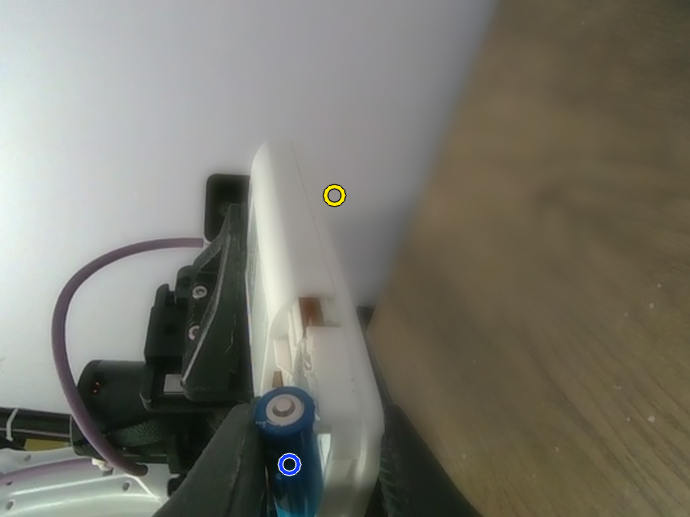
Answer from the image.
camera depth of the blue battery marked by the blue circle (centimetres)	8.6
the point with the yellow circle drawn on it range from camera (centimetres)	64.2
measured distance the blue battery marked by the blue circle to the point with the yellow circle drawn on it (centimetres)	56.9
